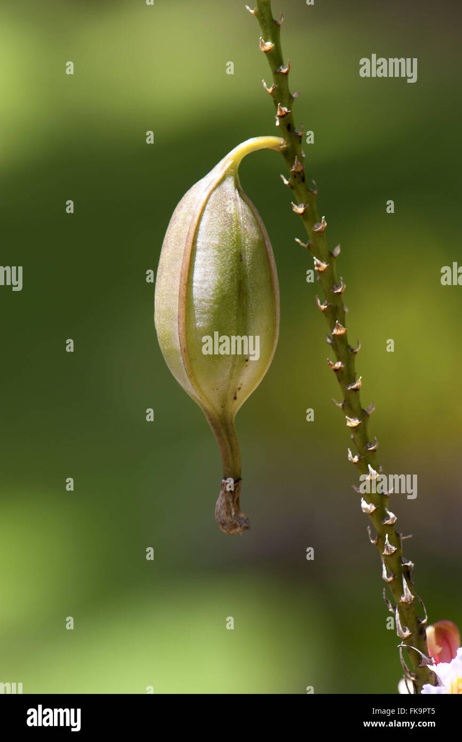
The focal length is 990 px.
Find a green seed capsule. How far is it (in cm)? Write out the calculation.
Position in the image: (220, 308)
Endpoints: (220, 163), (226, 531)
Apparent size = √((226 - 220)² + (531 - 163)²) = 368 px
Physical size ≈ 5.2 cm
Depth = focal length × physical size / apparent size = 990 × 5.2 / 368 = 14.0 cm
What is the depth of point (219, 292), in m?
0.137
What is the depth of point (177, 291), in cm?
13.9
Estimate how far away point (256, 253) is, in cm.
14.0
